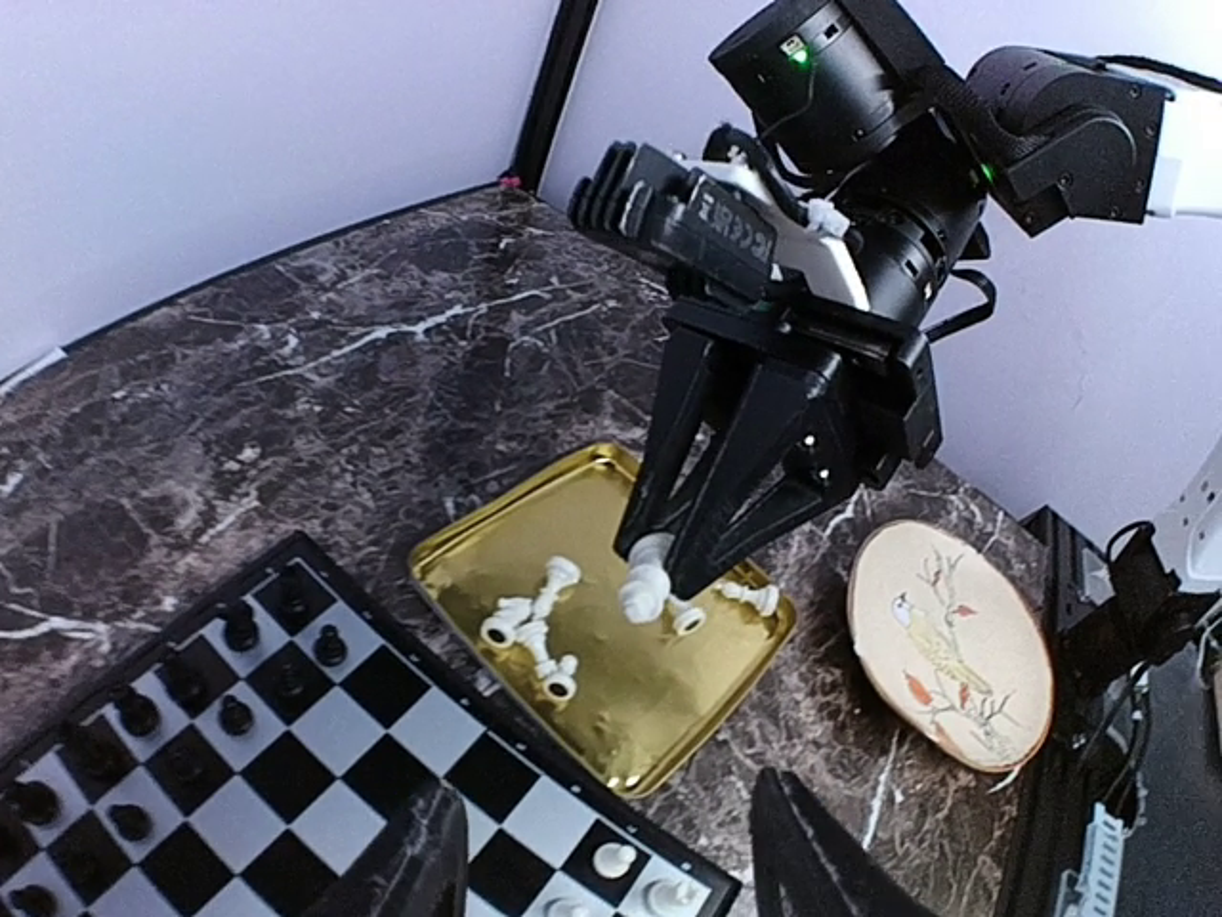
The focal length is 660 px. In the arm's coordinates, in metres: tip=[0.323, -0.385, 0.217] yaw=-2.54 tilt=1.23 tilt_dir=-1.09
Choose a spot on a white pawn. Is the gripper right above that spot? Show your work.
White pawn: pixel (760, 600)
Where the gripper would land: (450, 914)
Offset right in the image ~ 0.164 m
Offset up in the image ~ 0.186 m
Image right, in the arm's axes = (cos(yaw), sin(yaw)) = (cos(-2.54), sin(-2.54)) = (-0.824, -0.566)
Image up, in the arm's axes = (-sin(yaw), cos(yaw)) = (0.566, -0.824)
Move = offset right * image right + offset up * image up = 0.164 * (-0.824, -0.566) + 0.186 * (0.566, -0.824) = (-0.030, -0.246) m
New position = tip + move = (0.323, -0.385) + (-0.030, -0.246) = (0.293, -0.631) m
Distance to move = sqrt((-0.030)**2 + (-0.246)**2) = 0.248 m
Lined up (within 0.02 m)? 0.248 >= 0.02, so no
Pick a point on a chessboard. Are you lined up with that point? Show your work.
Chessboard: pixel (239, 759)
Where the gripper would land: (450, 914)
Offset right in the image ~ -0.099 m
Offset up in the image ~ 0.048 m
Image right, in the arm's axes = (cos(yaw), sin(yaw)) = (cos(-2.54), sin(-2.54)) = (-0.824, -0.566)
Image up, in the arm's axes = (-sin(yaw), cos(yaw)) = (0.566, -0.824)
Move = offset right * image right + offset up * image up = -0.099 * (-0.824, -0.566) + 0.048 * (0.566, -0.824) = (0.109, 0.016) m
New position = tip + move = (0.323, -0.385) + (0.109, 0.016) = (0.432, -0.369) m
Distance to move = sqrt(0.109**2 + 0.016**2) = 0.110 m
Lined up (within 0.02 m)? 0.110 >= 0.02, so no
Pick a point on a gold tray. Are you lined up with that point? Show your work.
Gold tray: pixel (655, 688)
Where the gripper would land: (450, 914)
Offset right in the image ~ 0.097 m
Offset up in the image ~ 0.125 m
Image right, in the arm's axes = (cos(yaw), sin(yaw)) = (cos(-2.54), sin(-2.54)) = (-0.824, -0.566)
Image up, in the arm's axes = (-sin(yaw), cos(yaw)) = (0.566, -0.824)
Move = offset right * image right + offset up * image up = 0.097 * (-0.824, -0.566) + 0.125 * (0.566, -0.824) = (-0.009, -0.158) m
New position = tip + move = (0.323, -0.385) + (-0.009, -0.158) = (0.314, -0.543) m
Distance to move = sqrt((-0.009)**2 + (-0.158)**2) = 0.158 m
Lined up (within 0.02 m)? 0.158 >= 0.02, so no
